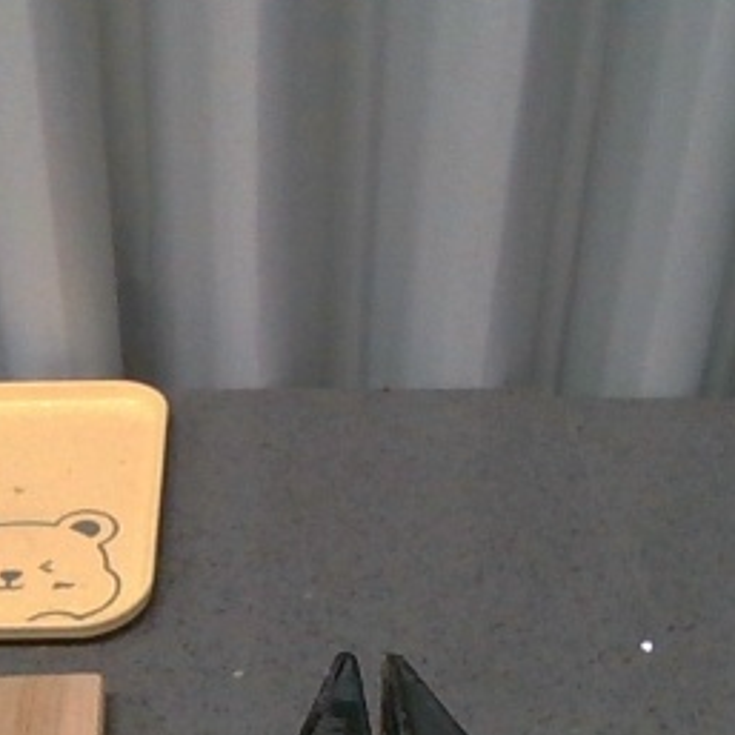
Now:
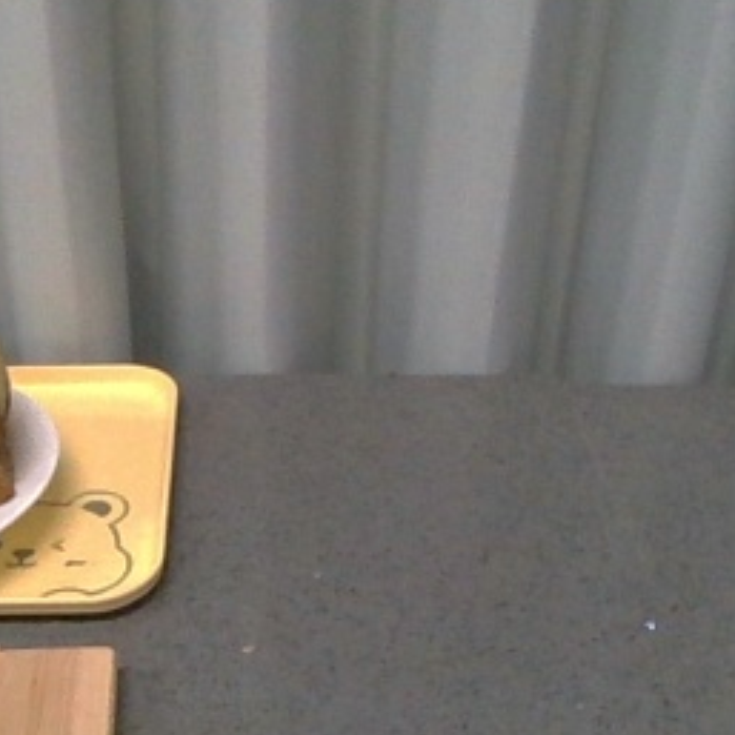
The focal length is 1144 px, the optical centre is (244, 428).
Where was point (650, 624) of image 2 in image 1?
[647, 646]
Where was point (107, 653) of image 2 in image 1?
[94, 680]
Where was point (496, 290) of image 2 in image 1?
[489, 302]
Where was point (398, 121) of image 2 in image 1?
[390, 132]
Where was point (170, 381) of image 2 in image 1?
[159, 397]
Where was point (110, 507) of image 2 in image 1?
[98, 527]
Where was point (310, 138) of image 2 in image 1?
[300, 150]
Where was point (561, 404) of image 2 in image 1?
[557, 417]
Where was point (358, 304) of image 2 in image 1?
[351, 317]
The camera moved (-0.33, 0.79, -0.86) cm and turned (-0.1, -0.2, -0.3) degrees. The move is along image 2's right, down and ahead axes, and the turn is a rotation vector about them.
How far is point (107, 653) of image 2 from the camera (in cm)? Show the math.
Match in image 1: (94, 680)
Lens distortion: small
With the camera's turn undone = (94, 680) rotated by (0.1, 0.2, 0.3) degrees = (97, 677)
Parallax in y = 677 − 653 = 24 px
Pixels from centre = 677 − 428 = 249 px
Depth = (focal length × move down − pixels from centre × move ahead) / parallax = (1144 × 0.79 − 249 × (-0.86)) / 24 = (903.76 − (-214.14)) / 24 = 1117.9 / 24 = 46.6 cm
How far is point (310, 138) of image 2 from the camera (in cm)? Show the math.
Match in image 1: (300, 150)
Lens distortion: small
With the camera's turn undone = (300, 150) rotated by (0.1, 0.2, 0.3) degrees = (305, 148)
Parallax in y = 148 − 138 = 10 px
Pixels from centre = 148 − 428 = -280 px
Depth = (focal length × move down − pixels from centre × move ahead) / parallax = (1144 × 0.79 − (-280) × (-0.86)) / 10 = (903.76 − 240.8) / 10 = 662.96 / 10 = 66.3 cm
